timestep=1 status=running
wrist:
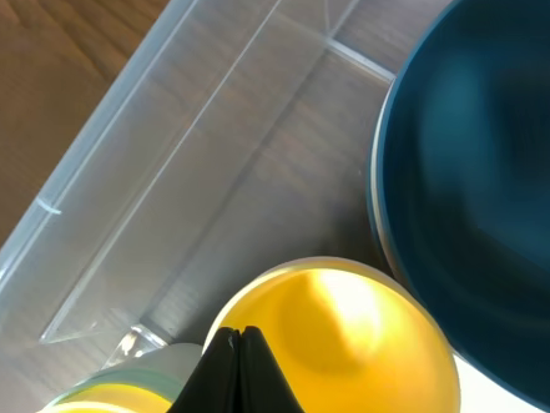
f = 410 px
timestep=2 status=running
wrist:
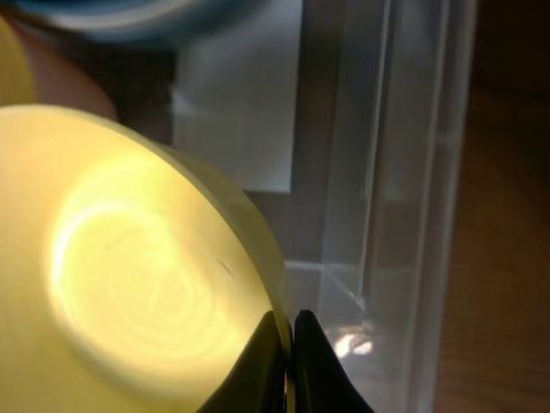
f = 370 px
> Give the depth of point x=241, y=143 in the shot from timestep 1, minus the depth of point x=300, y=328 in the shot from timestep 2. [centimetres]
17 cm
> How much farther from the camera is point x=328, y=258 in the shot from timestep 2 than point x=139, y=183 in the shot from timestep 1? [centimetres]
8 cm
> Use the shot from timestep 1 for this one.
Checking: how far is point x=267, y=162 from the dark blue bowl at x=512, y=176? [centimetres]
13 cm
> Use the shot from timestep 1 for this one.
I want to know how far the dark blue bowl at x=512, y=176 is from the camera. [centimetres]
21 cm
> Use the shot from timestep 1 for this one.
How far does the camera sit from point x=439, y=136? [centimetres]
21 cm
